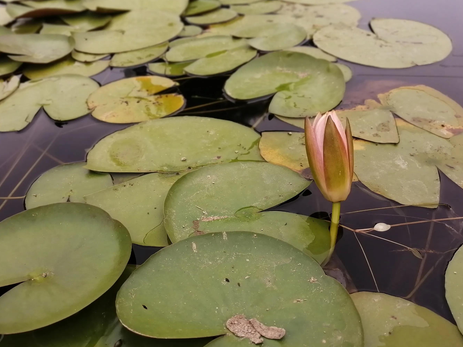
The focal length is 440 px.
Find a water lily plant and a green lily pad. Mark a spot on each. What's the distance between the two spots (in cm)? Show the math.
Water lily plant: at (331, 162), depth ≈ 33.7 cm
Green lily pad: at (41, 265), depth ≈ 34.7 cm
Difference across the image ≈ 24.1 cm
Depth difference = 34.7 - 33.7 = 1.0 cm
Straight-line distance = √(difference across the image² + depth difference²) = √(24.1² + 1.0²) = 24.1 cm
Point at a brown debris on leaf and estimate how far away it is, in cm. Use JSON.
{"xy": [253, 329], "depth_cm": 29.2}
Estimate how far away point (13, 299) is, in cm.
32.2
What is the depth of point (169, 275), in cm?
32.5
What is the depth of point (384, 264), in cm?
35.5
